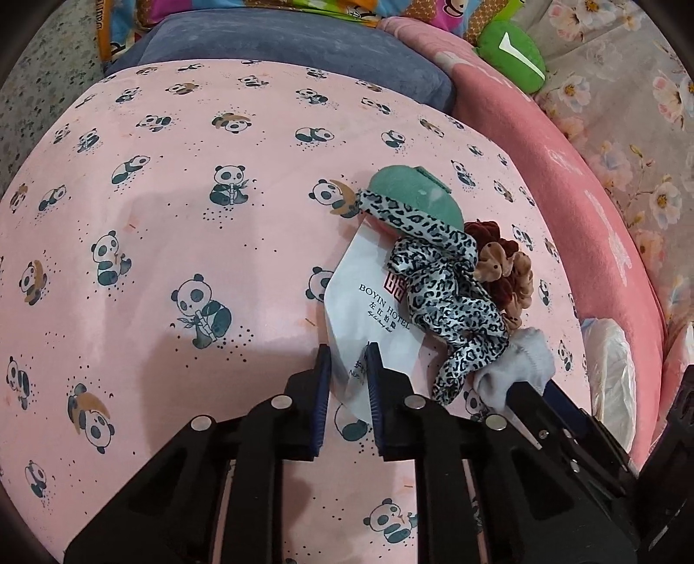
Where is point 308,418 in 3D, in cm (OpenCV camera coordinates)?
(-1.2, 4.3, 7.6)

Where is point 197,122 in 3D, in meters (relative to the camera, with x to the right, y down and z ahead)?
(-0.125, -0.131, 0.166)

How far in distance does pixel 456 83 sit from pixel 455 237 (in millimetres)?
646

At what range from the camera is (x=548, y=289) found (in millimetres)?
231

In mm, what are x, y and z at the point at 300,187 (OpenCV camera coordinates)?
(-31, -62, 168)

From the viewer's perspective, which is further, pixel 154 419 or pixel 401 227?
pixel 401 227

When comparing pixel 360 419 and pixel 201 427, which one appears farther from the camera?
pixel 360 419

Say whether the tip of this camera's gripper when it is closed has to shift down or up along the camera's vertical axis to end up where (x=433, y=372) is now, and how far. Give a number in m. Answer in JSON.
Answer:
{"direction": "down", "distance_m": 0.019}

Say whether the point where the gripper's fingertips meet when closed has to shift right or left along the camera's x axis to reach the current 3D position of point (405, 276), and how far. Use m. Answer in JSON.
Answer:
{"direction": "right", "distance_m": 0.033}

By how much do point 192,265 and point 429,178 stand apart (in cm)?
15.1

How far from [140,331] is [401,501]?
16.5 cm

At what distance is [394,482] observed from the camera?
113mm

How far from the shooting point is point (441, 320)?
0.13 metres

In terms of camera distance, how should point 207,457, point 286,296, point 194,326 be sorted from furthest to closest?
point 286,296 > point 194,326 > point 207,457

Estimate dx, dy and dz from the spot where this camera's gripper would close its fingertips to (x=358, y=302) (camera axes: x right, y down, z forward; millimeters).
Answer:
(6, -24, 10)

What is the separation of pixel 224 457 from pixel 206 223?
12.2 cm

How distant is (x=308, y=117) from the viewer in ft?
0.67

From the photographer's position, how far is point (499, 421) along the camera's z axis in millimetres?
65

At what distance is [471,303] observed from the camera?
137mm

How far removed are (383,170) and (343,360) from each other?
0.12 m

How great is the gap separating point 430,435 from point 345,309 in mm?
82

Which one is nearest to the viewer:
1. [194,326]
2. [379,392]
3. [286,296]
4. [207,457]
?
[207,457]

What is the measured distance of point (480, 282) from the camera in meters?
0.15

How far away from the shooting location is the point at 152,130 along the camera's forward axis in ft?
0.49

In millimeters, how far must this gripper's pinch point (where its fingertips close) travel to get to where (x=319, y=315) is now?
24

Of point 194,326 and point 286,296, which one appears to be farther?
point 286,296

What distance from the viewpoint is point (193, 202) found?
138 millimetres
